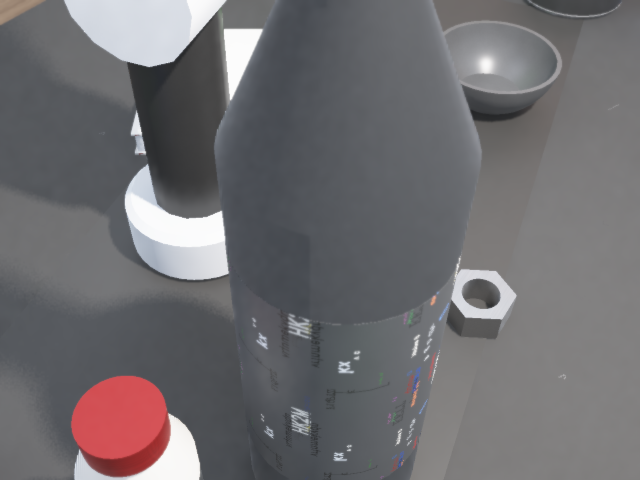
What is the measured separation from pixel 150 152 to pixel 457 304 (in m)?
0.174

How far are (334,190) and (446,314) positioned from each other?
0.273 feet

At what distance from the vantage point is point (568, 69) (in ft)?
1.844

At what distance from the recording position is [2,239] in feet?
1.450

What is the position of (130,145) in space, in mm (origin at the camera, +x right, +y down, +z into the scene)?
(-125, -62, 499)

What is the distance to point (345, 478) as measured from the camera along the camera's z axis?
29.1 centimetres

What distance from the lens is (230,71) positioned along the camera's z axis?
527mm

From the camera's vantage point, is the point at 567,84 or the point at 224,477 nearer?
the point at 224,477

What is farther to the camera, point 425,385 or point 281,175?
point 425,385

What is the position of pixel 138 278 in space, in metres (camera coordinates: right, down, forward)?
(-0.101, 0.021, 0.422)

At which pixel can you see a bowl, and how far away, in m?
(502, 65), 0.549 m

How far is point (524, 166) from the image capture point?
48.9 cm

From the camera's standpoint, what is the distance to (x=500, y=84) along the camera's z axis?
542mm

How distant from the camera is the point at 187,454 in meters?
0.265

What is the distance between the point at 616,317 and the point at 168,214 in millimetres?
247

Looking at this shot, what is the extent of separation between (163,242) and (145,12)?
13.3 cm

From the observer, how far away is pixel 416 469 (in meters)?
0.348

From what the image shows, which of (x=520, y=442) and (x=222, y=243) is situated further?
(x=222, y=243)
